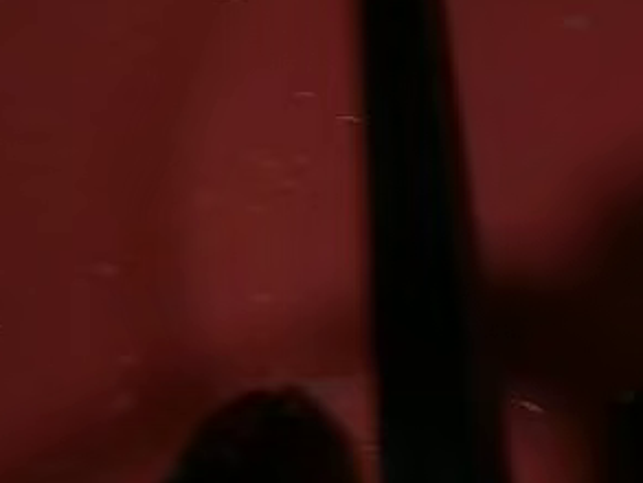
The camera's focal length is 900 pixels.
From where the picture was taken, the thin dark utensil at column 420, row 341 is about 10.7cm away.
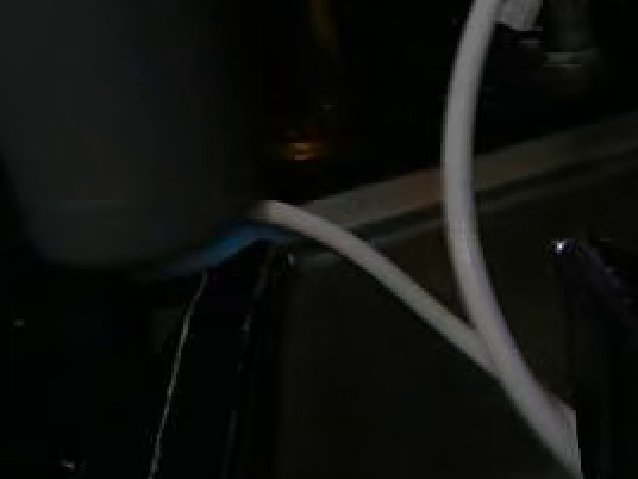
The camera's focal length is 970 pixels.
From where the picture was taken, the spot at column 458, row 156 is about 34.8cm away.
